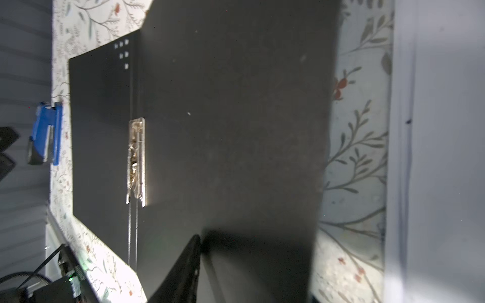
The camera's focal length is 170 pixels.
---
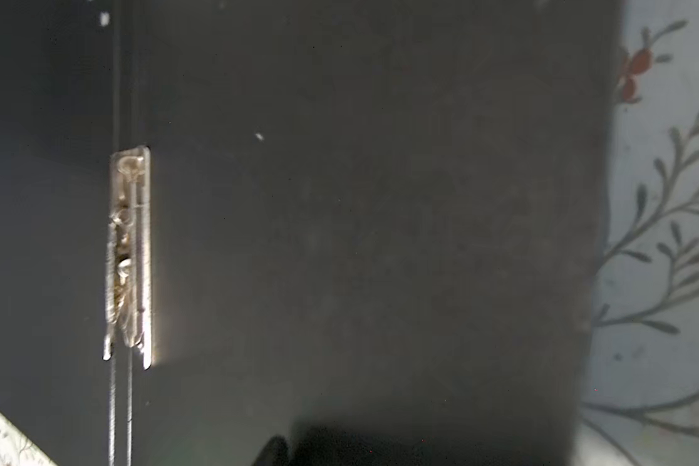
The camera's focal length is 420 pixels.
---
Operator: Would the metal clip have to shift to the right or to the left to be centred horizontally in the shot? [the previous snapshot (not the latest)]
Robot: right
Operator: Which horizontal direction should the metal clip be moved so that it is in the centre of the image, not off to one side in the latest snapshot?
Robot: right
